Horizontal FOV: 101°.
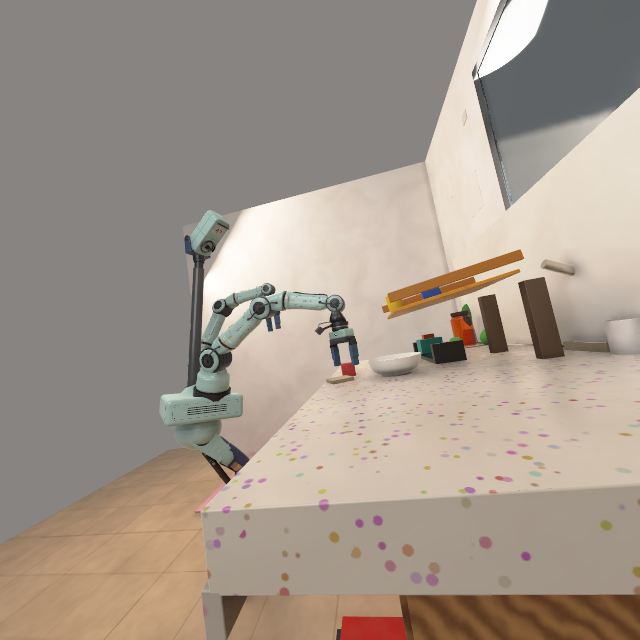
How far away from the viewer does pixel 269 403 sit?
2.60 metres

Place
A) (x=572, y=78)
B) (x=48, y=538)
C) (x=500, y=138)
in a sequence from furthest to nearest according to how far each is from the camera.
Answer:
(x=48, y=538) > (x=500, y=138) > (x=572, y=78)

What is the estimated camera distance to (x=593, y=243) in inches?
24.78

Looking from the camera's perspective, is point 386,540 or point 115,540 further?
point 115,540

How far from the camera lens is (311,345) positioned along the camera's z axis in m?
2.56

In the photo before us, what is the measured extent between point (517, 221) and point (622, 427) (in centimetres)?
86.7

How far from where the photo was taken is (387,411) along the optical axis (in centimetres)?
43.7

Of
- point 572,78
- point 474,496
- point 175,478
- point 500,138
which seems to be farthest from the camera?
point 175,478

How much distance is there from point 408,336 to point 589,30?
1915 mm

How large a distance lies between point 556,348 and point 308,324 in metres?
2.05

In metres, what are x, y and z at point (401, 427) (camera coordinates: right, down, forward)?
(0.110, 0.145, 0.353)

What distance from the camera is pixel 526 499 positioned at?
0.612ft

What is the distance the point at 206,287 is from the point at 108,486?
6.897 ft

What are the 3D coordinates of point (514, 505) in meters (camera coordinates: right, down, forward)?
(0.140, 0.133, 0.188)

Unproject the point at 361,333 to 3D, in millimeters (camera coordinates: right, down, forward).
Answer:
(395, 129, 2485)

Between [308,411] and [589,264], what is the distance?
77.6 centimetres

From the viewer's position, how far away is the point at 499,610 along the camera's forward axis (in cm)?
33.7

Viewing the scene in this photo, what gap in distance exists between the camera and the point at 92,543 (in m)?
1.62

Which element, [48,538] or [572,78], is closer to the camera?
[572,78]

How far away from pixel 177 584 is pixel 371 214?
2.87m

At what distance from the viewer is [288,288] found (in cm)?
264.8

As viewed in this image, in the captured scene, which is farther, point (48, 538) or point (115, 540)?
point (48, 538)

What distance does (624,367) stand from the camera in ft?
1.53
